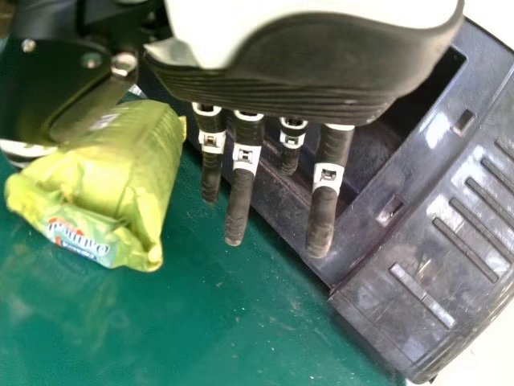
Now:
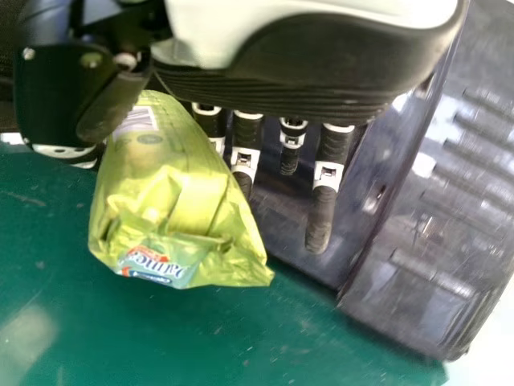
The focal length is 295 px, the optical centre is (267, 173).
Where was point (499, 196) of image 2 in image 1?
[504, 242]
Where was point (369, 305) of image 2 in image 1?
[357, 306]
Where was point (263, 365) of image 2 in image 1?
[251, 326]
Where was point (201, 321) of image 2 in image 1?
[207, 271]
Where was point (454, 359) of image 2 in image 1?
[419, 382]
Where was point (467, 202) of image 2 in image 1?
[473, 238]
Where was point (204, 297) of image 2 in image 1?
[213, 252]
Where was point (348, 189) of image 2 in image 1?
[369, 197]
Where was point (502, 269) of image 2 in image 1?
[487, 310]
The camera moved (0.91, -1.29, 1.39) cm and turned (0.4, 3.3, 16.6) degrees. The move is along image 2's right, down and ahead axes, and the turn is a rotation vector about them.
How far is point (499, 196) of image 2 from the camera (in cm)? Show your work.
In image 1: (504, 242)
Lens distortion: too large to triangulate
Depth by eye ≈ 14.8 cm
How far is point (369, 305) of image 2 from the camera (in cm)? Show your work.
In image 1: (357, 306)
Lens distortion: too large to triangulate
Depth by eye ≈ 17.5 cm
